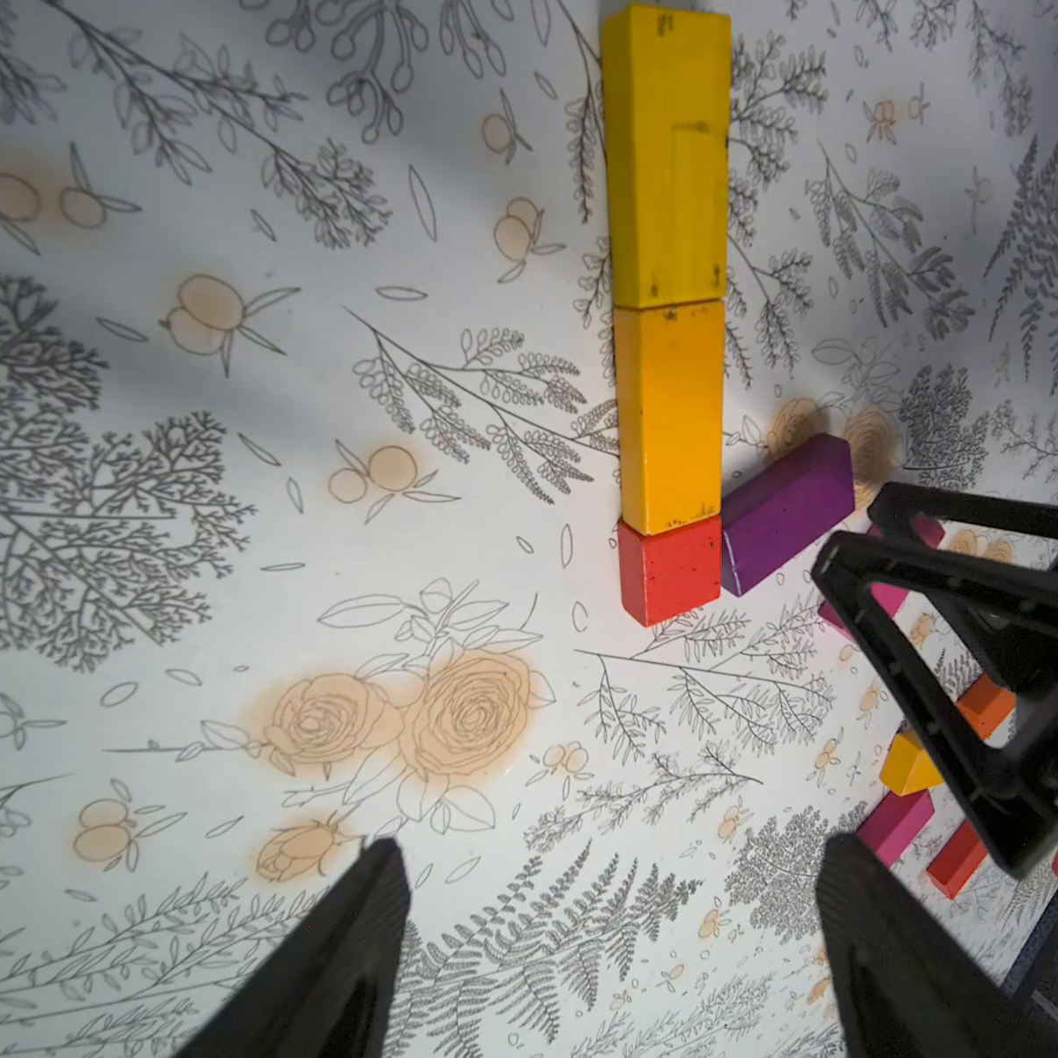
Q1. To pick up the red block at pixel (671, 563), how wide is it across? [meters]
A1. 0.033 metres

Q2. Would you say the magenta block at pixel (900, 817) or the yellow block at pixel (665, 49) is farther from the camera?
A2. The magenta block

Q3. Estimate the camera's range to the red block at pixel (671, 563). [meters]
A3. 0.184 metres

